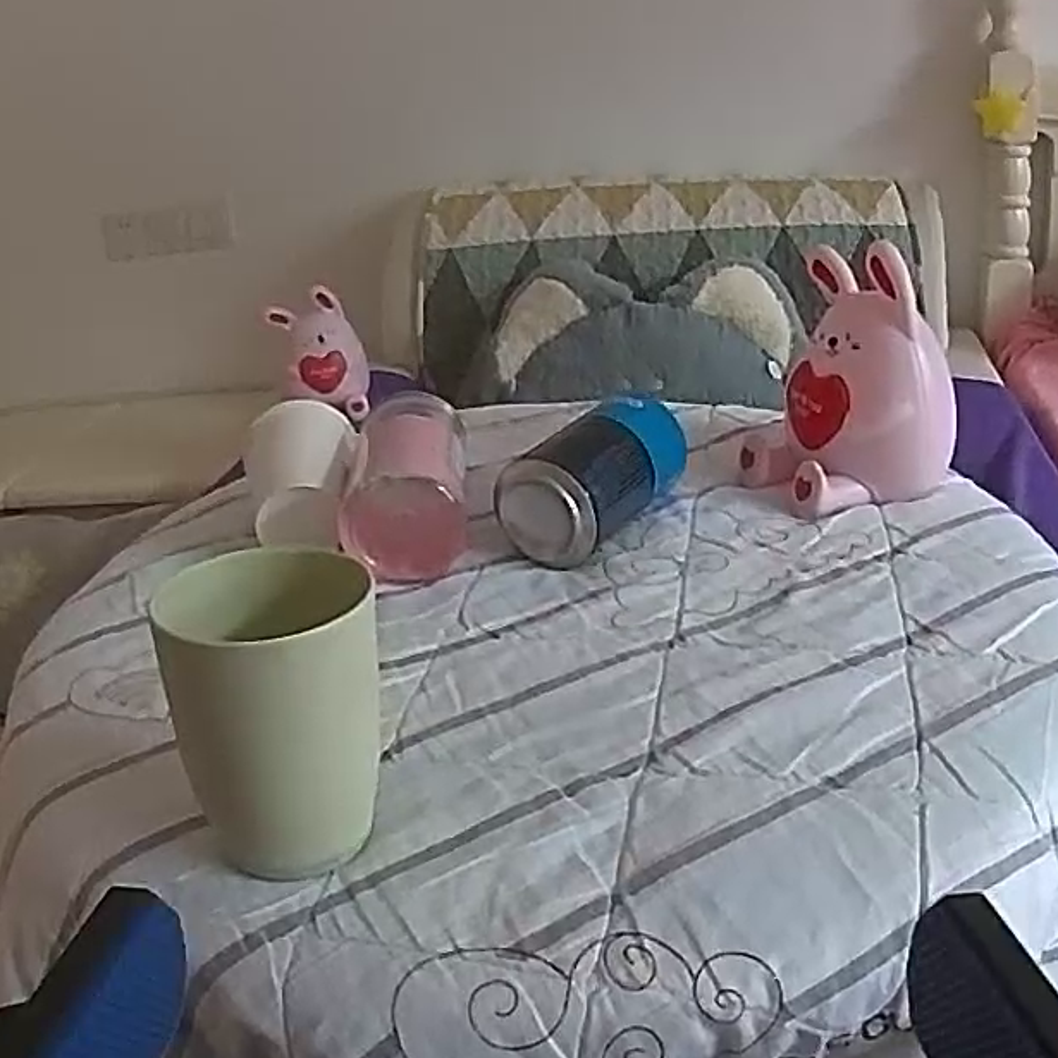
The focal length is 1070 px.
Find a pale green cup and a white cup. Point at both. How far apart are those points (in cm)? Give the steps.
Pale green cup: pixel (288, 694), depth ≈ 32.6 cm
White cup: pixel (298, 446), depth ≈ 59.3 cm
Difference across the image ≈ 13.8 cm
Depth difference = 59.3 - 32.6 = 26.7 cm
Distance = sqrt(difference across the image^2 + depth difference^2) = sqrt(13.8^2 + 26.7^2) = 30.1 cm
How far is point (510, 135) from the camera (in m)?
1.430
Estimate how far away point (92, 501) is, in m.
1.434
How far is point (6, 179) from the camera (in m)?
1.614
